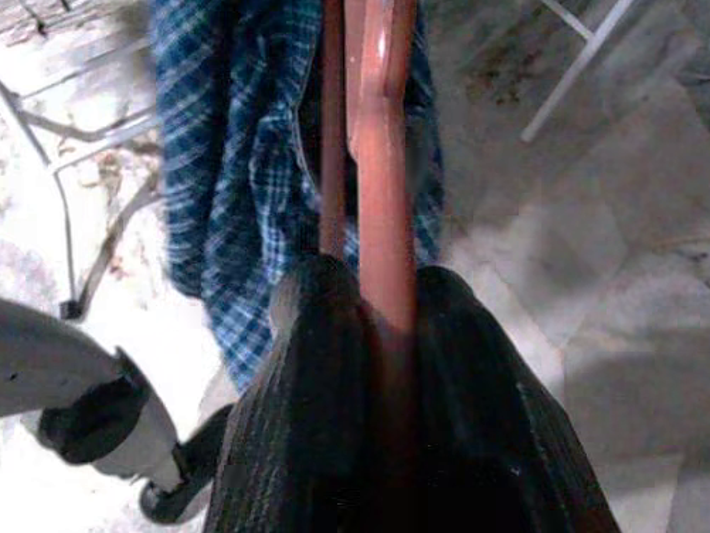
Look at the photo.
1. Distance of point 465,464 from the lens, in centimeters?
approx. 6.0 cm
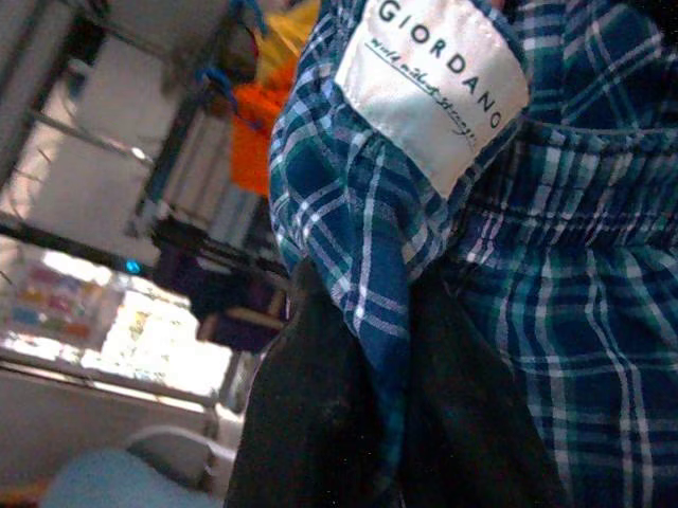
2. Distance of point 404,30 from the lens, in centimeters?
approx. 6.9 cm
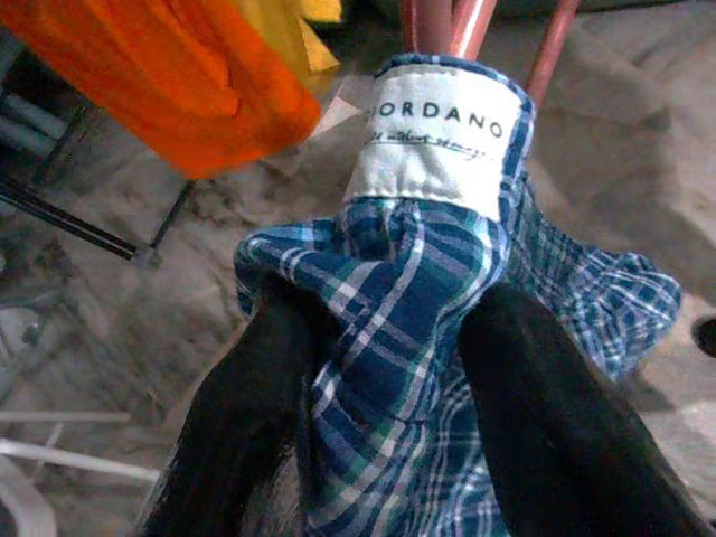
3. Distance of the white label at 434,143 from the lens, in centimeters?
approx. 7.9 cm
